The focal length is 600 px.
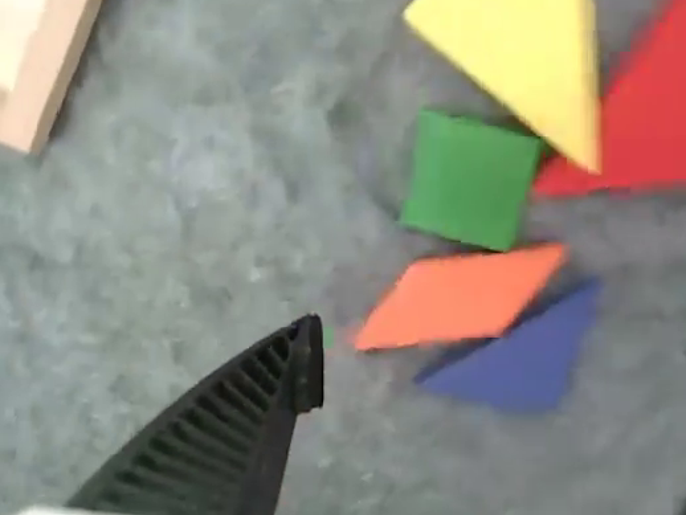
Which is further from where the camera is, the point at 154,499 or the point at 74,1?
the point at 74,1

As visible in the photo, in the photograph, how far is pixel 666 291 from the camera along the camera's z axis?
200mm

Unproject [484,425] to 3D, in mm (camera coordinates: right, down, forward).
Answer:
(50, 59, 214)

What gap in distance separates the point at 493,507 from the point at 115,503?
17.5 cm

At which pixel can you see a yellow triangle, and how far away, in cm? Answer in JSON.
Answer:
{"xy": [526, 17], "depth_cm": 16.9}

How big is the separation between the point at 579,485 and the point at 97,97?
8.25 inches

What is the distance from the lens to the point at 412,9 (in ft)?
0.567

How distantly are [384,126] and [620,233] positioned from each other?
0.084 meters

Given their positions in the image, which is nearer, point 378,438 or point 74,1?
point 74,1

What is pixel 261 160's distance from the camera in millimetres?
186

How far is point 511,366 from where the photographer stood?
0.646 feet

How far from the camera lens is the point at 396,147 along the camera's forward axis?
0.185 metres

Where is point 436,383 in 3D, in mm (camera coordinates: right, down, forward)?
(31, 42, 200)

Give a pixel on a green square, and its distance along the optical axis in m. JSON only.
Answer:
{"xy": [466, 178], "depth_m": 0.181}

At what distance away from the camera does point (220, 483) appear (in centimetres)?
8.6

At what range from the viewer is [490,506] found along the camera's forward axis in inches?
8.81

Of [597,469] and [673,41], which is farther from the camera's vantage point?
[597,469]

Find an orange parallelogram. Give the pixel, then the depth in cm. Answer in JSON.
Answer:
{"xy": [456, 294], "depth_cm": 19.0}

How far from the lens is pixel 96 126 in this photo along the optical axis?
0.183 metres

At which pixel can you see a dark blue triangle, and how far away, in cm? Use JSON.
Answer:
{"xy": [521, 355], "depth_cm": 19.6}

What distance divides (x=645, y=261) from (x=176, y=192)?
15.3cm
